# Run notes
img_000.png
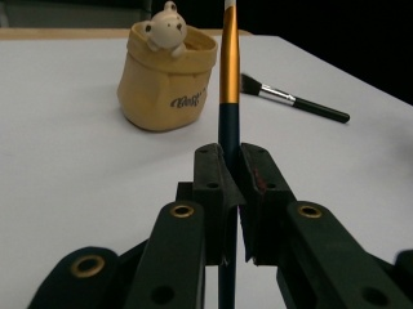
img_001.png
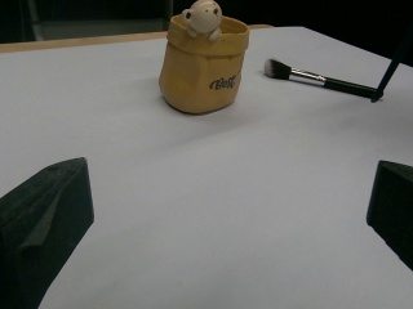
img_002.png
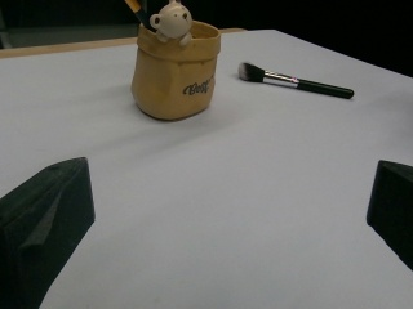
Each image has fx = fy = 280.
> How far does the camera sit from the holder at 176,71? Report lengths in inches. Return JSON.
{"answer_in": 9.6}
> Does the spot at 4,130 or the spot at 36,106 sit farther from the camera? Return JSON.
{"answer": "spot at 36,106"}
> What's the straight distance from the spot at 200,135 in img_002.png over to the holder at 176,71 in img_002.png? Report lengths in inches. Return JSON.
{"answer_in": 2.4}
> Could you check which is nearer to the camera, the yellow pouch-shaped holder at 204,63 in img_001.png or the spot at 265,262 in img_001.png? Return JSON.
{"answer": "spot at 265,262 in img_001.png"}
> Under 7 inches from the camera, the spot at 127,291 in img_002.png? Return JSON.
{"answer": true}
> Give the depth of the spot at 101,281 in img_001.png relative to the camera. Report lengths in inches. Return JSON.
{"answer_in": 5.5}
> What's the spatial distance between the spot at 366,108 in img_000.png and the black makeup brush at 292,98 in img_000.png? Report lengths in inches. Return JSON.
{"answer_in": 5.6}
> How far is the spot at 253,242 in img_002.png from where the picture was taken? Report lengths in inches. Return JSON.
{"answer_in": 6.8}
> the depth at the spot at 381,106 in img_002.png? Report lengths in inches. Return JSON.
{"answer_in": 14.5}
